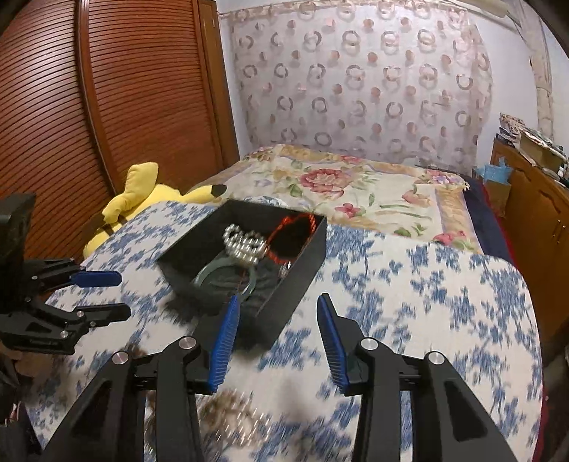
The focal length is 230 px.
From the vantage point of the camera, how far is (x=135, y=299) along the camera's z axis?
233 millimetres

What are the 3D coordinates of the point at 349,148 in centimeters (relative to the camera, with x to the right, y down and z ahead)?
(58.6, -74.6, 192.3)

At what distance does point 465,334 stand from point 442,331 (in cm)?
2.8

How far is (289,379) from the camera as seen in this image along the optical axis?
154 mm

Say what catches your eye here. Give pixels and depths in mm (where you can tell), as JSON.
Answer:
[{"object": "yellow plush toy", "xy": [141, 199], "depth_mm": 621}, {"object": "silver bead bracelet", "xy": [242, 241]}, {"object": "black open box", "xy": [298, 274], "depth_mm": 191}, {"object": "wooden slatted wardrobe", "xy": [92, 102]}, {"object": "floral quilt", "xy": [354, 184], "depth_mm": 1036}, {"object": "pale pearl strand", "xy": [238, 417]}]

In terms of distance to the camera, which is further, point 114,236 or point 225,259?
point 114,236

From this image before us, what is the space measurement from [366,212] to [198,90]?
3.531 feet

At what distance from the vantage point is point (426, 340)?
6.29 inches

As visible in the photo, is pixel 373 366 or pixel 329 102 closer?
pixel 373 366

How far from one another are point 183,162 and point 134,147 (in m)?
0.323

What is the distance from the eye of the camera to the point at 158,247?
1.030 feet

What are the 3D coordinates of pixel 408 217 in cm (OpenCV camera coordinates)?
(47.1, -5.6, 78.8)

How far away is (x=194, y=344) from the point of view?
0.221 feet

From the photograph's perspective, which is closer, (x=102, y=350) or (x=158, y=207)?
(x=102, y=350)

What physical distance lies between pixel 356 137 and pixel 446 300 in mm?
1940

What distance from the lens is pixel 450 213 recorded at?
78.5 cm

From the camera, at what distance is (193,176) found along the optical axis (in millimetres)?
1169

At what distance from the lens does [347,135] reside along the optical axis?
186.5cm
